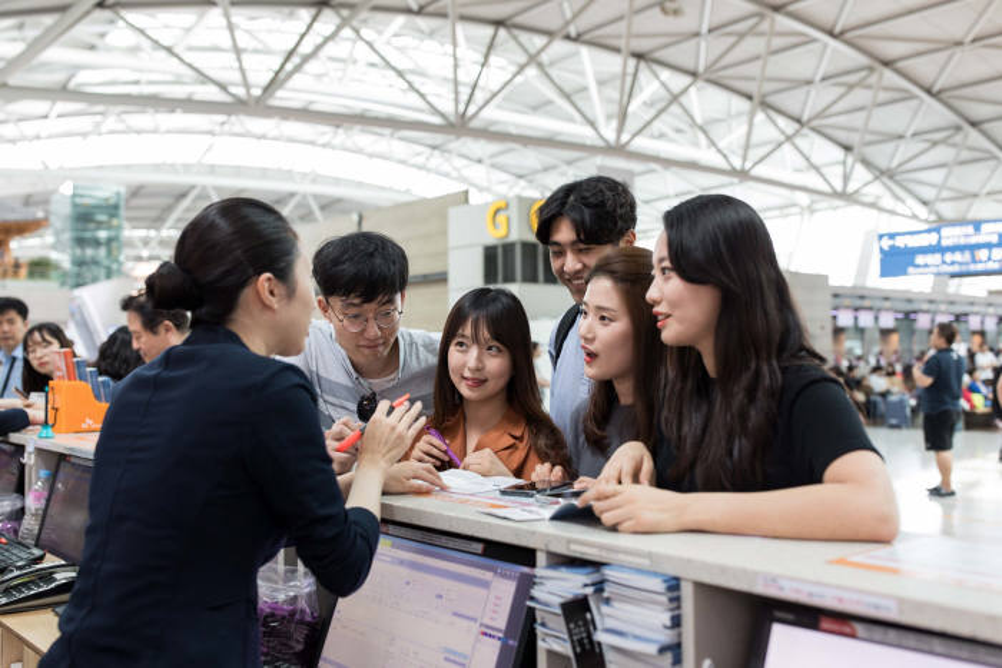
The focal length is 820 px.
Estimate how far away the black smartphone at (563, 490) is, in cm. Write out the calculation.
Edge pixels: (538, 491), (584, 491)
True size across the view ≈ 9.3 cm
Apparent size = 584 − 538 = 46 px
Distance = focal length × true size ÷ apparent size = 820 × 9.3 ÷ 46 = 165.8 cm
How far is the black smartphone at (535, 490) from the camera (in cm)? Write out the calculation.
Edge pixels: (500, 490), (570, 489)
True size across the view ≈ 14.3 cm
Apparent size = √((570 − 500)² + (490 − 489)²) = 70 px
Distance = focal length × true size ÷ apparent size = 820 × 14.3 ÷ 70 = 167.5 cm
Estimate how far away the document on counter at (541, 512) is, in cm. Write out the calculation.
Edge pixels: (484, 511), (595, 514)
True size across the view ≈ 19.4 cm
Apparent size = √((595 − 484)² + (514 − 511)²) = 111 px
Distance = focal length × true size ÷ apparent size = 820 × 19.4 ÷ 111 = 143.3 cm
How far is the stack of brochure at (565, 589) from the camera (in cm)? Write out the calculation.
Edge pixels: (567, 565), (567, 657)
True size across the view ≈ 14.6 cm
Apparent size = 657 − 565 = 92 px
Distance = focal length × true size ÷ apparent size = 820 × 14.6 ÷ 92 = 130.1 cm
